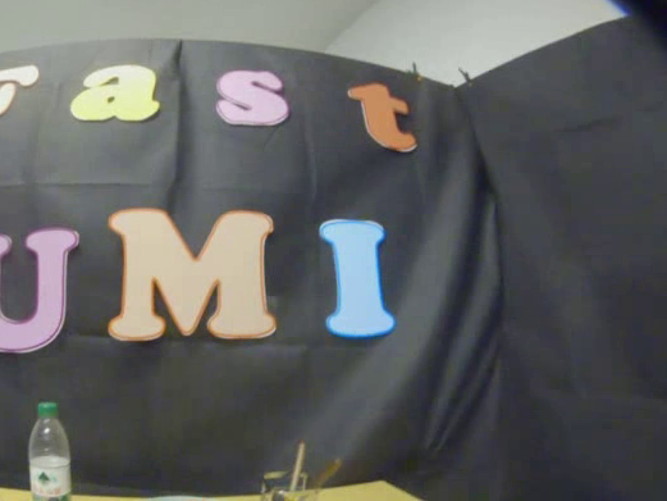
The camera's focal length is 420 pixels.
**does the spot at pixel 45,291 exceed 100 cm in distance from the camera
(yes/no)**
no

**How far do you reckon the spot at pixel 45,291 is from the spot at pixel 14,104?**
They're about 65.3 cm apart.

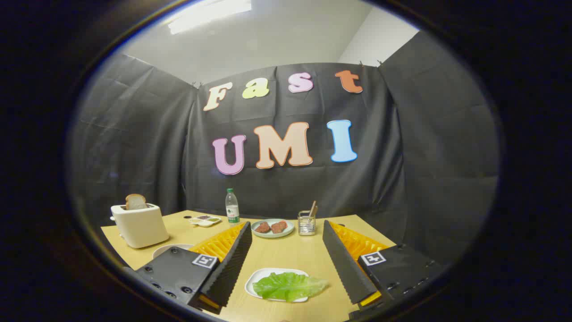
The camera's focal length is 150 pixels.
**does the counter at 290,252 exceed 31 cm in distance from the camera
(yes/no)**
yes

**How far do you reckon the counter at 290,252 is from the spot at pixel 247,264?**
They're about 15.8 cm apart.

